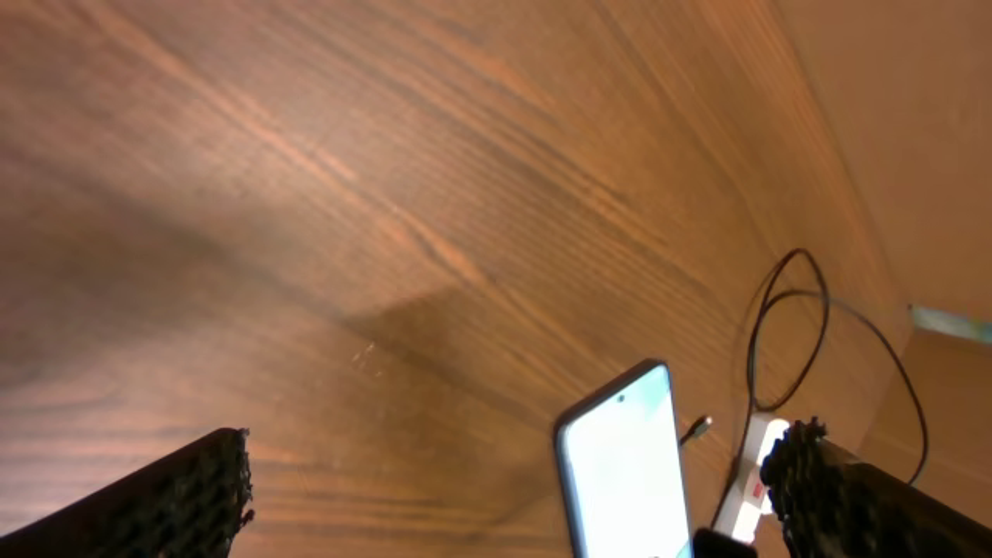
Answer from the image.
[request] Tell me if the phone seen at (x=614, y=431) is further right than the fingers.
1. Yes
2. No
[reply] 1
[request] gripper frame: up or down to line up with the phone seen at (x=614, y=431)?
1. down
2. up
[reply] 1
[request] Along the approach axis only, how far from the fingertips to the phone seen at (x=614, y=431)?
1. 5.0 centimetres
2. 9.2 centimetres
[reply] 2
